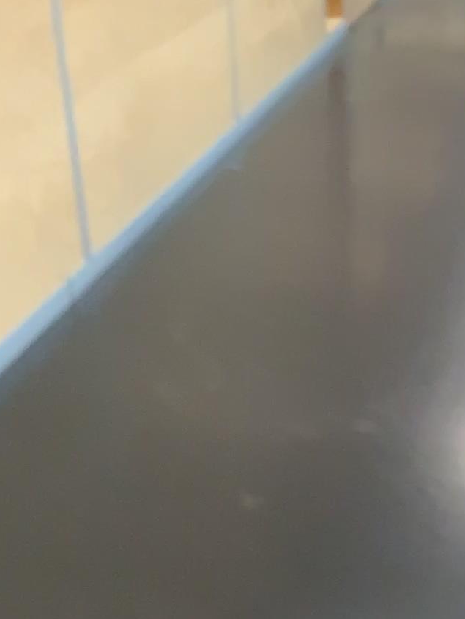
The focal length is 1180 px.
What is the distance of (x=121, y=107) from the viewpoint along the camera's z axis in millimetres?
3775

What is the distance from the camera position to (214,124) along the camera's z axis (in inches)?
185

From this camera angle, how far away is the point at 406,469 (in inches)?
102

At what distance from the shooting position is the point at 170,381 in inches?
121

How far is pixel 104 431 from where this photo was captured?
2848 mm

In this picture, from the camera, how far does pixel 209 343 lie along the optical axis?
325 cm

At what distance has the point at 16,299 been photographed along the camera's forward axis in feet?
10.4

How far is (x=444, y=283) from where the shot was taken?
3.51 metres
